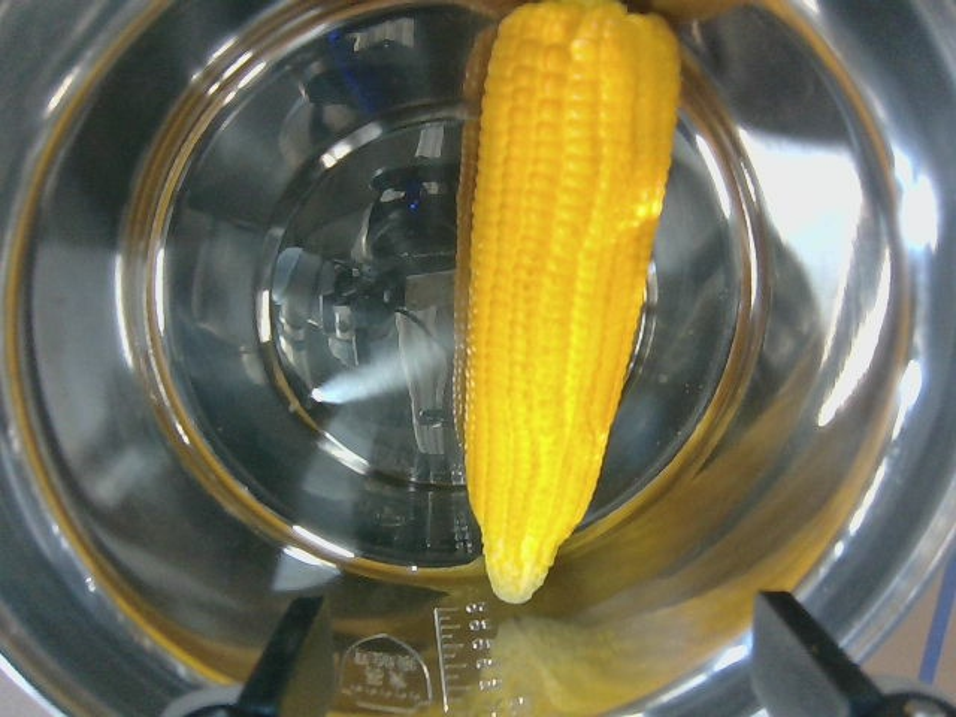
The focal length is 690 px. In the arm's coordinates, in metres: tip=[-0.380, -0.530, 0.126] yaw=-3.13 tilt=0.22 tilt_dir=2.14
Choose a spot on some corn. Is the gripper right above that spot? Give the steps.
Corn: pixel (583, 82)
Going straight down, the gripper lands at: (508, 523)
Error right in the picture ≈ 0.012 m
Error up in the picture ≈ 0.116 m
Picture right, in the arm's axes = (cos(yaw), sin(yaw)) = (cos(-3.13), sin(-3.13)) = (-1.000, -0.012)
Picture up, in the arm's axes = (-sin(yaw), cos(yaw)) = (0.012, -1.000)
Move = error right · picture right + error up · picture up = 0.012 · (-1.000, -0.012) + 0.116 · (0.012, -1.000) = (-0.011, -0.116) m
New position = tip + move = (-0.380, -0.530) + (-0.011, -0.116) = (-0.391, -0.646) m
Length of the move = √((-0.011)² + (-0.116)²) = 0.117 m
Lined up (within 0.02 m)? 0.117 ≥ 0.02, so no
